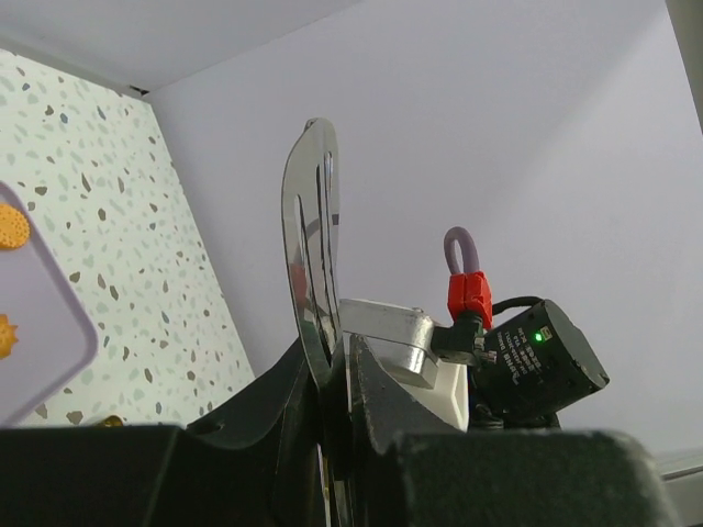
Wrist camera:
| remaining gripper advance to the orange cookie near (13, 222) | 24.2 centimetres |
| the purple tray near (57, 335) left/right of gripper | left |
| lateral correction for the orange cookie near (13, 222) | left |
